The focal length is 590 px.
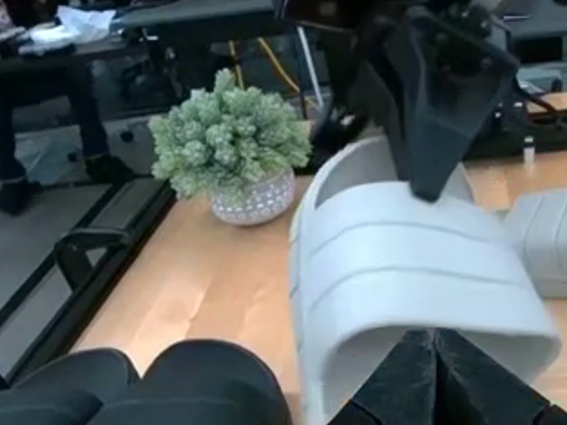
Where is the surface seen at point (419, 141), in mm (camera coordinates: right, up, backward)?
(62, 32, -262)

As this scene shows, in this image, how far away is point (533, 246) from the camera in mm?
420

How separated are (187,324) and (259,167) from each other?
6.50 inches

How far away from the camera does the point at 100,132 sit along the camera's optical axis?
2.79 meters

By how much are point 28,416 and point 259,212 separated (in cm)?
34.0

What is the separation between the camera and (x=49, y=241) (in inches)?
105.38

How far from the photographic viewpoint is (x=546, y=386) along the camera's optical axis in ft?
1.03

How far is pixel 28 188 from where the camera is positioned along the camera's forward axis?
317.9 cm

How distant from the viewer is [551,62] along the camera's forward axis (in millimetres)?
854

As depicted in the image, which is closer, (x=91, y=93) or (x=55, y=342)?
(x=55, y=342)

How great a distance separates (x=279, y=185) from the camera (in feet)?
2.02

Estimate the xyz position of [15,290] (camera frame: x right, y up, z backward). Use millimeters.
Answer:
(-993, -299, -2368)

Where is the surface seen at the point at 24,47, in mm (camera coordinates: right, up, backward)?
(-825, 530, -2095)

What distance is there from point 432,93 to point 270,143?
331 mm

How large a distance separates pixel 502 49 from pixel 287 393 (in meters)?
0.27

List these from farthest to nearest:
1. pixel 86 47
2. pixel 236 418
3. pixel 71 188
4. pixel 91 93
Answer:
1. pixel 71 188
2. pixel 91 93
3. pixel 86 47
4. pixel 236 418

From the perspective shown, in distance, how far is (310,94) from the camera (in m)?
1.03

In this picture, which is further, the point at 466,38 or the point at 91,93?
the point at 91,93

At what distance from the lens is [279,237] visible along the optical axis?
60.9cm

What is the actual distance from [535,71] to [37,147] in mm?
3409

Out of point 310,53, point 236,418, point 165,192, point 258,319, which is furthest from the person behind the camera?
point 310,53

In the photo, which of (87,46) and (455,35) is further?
(87,46)

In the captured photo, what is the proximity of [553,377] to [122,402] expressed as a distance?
0.783 feet
